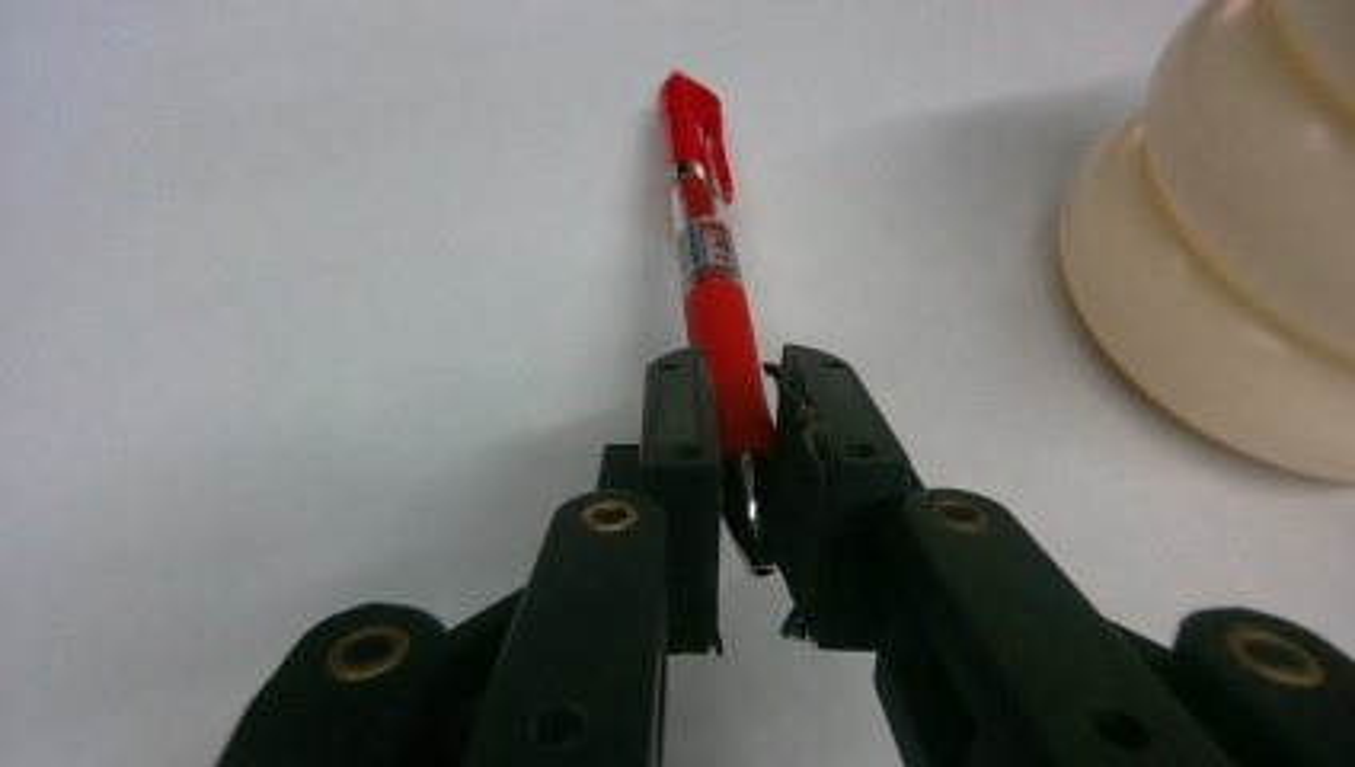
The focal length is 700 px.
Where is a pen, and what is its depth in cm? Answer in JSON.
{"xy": [688, 103], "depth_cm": 17.9}
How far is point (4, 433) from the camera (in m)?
0.136
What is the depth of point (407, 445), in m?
0.140
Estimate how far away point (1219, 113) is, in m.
0.122
